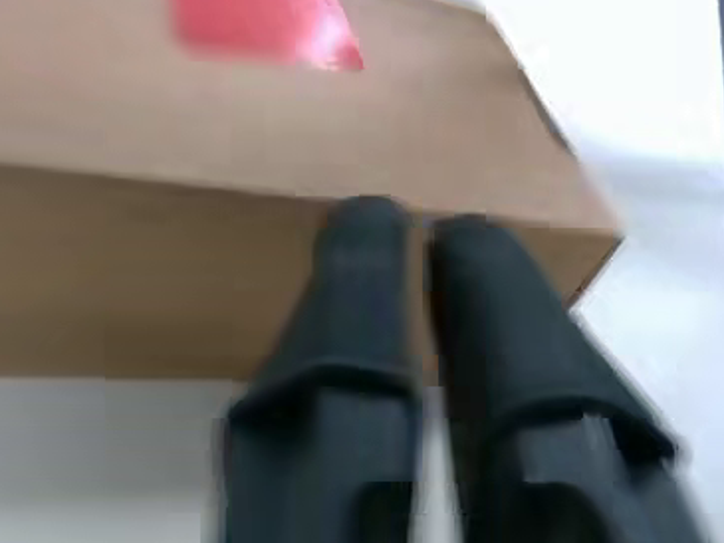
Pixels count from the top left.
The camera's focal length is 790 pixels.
Given the point at (443, 199) and the point at (717, 312), return the one closer to the camera. Reply in plain English.
The point at (443, 199) is in front.
Find the real distance, not the image one, between the point at (399, 379) and the point at (169, 290). I need it in m. Reply in plain English.
0.083 m or so.
The point at (264, 171) — depth, in m? Reply in plain English.
Estimated at 0.134 m.
If I'm looking through this camera, how far away is the point at (137, 163), in m? Reply in plain English.
Around 0.125 m.
Estimate the distance from the camera to the point at (102, 76). I need it in m. Reply in plain English.
The depth is 0.138 m.
Find the depth of the point at (399, 379). I need it in m. Reply in plain English.
Roughly 0.070 m from the viewpoint.
